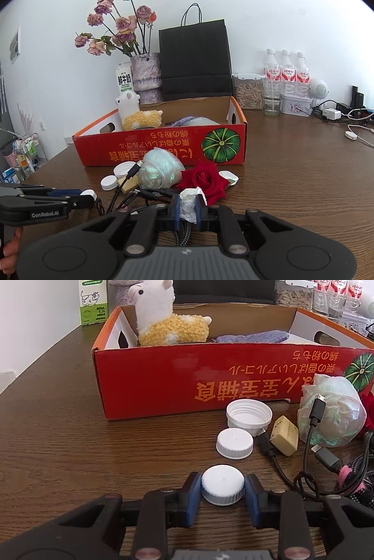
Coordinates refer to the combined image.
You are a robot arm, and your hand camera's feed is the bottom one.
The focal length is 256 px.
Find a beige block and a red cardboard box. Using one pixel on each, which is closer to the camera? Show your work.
Beige block: pixel (284, 435), depth ≈ 19.7 cm
Red cardboard box: pixel (191, 380), depth ≈ 22.1 cm
Depths: 19.7 < 22.1
Answer: beige block
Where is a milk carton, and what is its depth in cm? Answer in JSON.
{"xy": [92, 284], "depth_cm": 49.2}
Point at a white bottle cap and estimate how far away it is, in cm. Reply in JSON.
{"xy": [223, 487], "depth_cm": 15.0}
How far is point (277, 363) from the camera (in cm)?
23.4
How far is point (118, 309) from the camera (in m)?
0.333
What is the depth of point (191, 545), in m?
0.134
